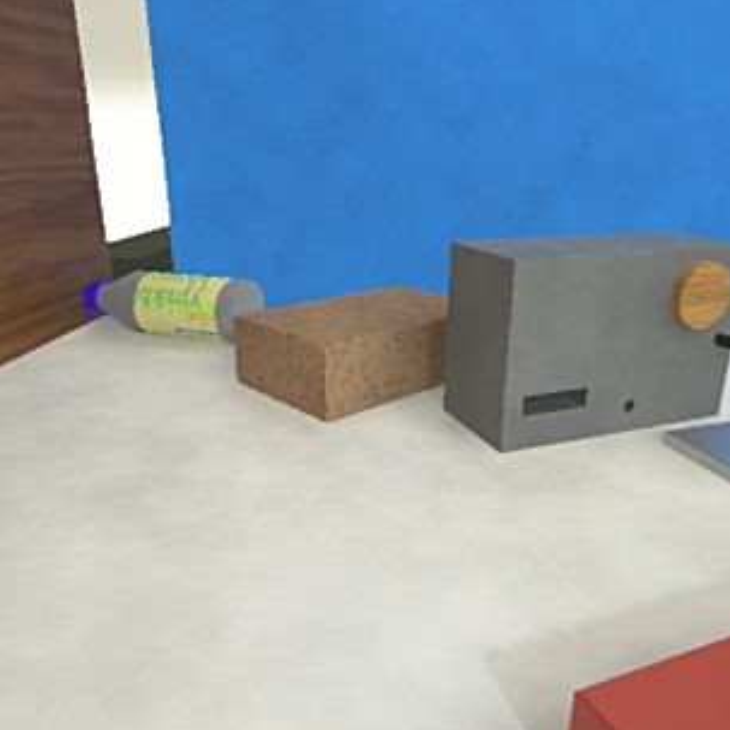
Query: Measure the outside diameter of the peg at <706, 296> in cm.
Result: 4
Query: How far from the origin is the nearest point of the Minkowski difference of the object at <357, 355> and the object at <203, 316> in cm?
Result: 7
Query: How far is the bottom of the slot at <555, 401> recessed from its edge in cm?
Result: 2
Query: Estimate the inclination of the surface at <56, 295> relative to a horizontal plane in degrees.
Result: 90
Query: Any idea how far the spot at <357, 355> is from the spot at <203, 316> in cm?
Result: 19
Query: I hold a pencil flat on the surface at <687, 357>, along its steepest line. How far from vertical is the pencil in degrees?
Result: 0
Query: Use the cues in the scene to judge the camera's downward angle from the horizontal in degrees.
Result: 18
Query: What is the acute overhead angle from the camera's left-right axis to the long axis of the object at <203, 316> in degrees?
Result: 22
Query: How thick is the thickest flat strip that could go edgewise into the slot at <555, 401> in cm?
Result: 1
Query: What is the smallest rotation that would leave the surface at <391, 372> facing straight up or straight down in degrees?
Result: 90
